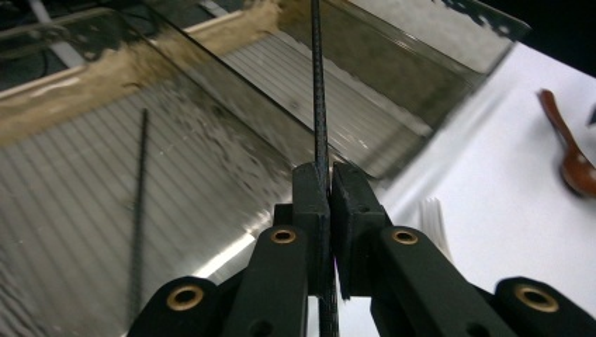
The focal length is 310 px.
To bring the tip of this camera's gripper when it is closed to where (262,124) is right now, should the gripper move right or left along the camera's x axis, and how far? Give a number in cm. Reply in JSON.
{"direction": "left", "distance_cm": 3.8}

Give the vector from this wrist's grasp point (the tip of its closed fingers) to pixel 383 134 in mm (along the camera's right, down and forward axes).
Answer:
(78, -43, 203)

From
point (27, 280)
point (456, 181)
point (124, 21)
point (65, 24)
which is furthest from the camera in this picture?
point (456, 181)

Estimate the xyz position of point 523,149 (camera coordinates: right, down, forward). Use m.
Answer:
(0.250, -0.021, 0.336)

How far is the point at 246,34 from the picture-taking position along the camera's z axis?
37.3 cm

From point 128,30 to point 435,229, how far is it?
318mm

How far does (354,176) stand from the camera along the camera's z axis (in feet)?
0.313

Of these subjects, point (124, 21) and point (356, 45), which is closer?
point (124, 21)

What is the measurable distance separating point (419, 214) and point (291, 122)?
0.473 feet

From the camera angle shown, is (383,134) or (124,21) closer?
(124,21)

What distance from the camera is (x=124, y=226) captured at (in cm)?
22.2

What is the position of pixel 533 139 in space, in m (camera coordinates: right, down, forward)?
(0.270, -0.033, 0.347)

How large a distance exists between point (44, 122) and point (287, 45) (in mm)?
268

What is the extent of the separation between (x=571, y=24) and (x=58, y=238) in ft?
2.634

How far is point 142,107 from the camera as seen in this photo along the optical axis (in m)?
0.288

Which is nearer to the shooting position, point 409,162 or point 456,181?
point 409,162

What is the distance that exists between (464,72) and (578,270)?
0.641 feet

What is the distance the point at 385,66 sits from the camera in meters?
0.312

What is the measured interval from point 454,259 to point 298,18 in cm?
31.7

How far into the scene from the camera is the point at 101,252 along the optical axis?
0.210m

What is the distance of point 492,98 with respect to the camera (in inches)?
15.00

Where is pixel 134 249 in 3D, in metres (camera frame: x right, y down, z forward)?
(-0.116, 0.057, 0.214)

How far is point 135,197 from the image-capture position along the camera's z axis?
236 millimetres

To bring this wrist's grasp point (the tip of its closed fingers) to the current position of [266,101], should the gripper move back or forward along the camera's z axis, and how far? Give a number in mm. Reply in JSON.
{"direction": "forward", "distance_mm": 104}

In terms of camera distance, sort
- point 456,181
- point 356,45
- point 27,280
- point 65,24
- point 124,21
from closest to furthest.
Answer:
point 27,280, point 65,24, point 124,21, point 456,181, point 356,45

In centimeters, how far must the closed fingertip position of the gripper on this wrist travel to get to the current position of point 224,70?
16.2

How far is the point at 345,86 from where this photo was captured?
0.353 metres
